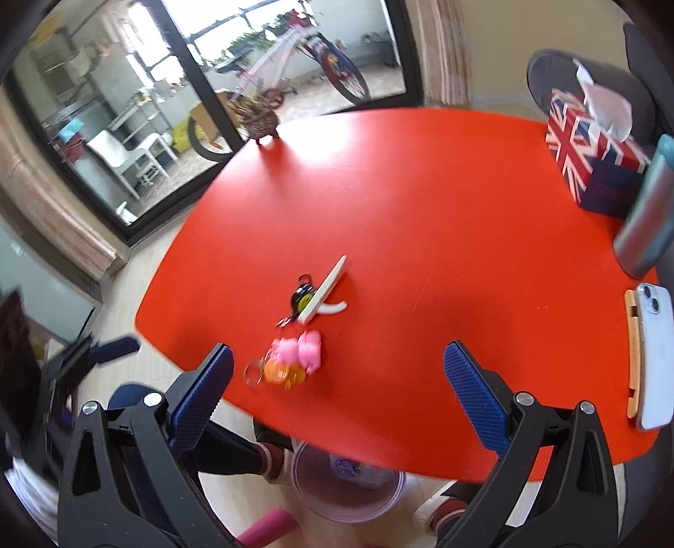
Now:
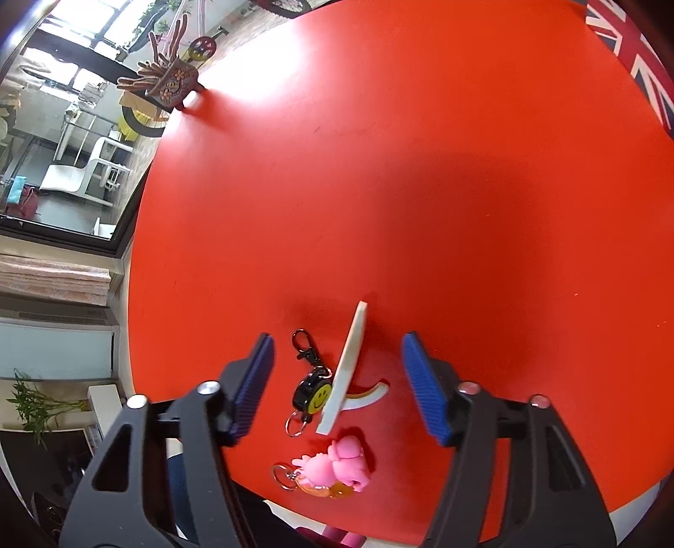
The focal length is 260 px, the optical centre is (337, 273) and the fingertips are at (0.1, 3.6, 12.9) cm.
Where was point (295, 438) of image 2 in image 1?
[280, 327]
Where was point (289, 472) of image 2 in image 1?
[265, 354]
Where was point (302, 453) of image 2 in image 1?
[281, 336]
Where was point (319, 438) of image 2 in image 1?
[296, 327]
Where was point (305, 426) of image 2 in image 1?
[290, 320]
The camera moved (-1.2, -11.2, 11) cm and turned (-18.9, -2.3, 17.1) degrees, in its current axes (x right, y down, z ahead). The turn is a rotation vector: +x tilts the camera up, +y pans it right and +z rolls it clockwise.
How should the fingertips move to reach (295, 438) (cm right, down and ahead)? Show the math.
In image 1: (280, 327)
Lens distortion: too large to triangulate
Estimated depth ≈ 14.4 cm
Right of the camera ≈ -2.8 cm
Down from the camera ≈ 10.8 cm
From the fingertips = (right, down, depth) − fingertips = (-2.8, 10.8, 14.4) − (0.1, 3.6, 12.9) = (-2.9, 7.2, 1.5) cm
Is that point where the fingertips would close? no
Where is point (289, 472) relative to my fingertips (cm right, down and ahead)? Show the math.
In image 1: (265, 354)
Lens distortion: too large to triangulate
Estimated depth ≈ 13.6 cm
Right of the camera ≈ -3.3 cm
Down from the camera ≈ 13.5 cm
From the fingertips = (right, down, depth) − fingertips = (-3.3, 13.5, 13.6) − (0.1, 3.6, 12.9) = (-3.4, 9.9, 0.7) cm
Is that point where the fingertips would close? no
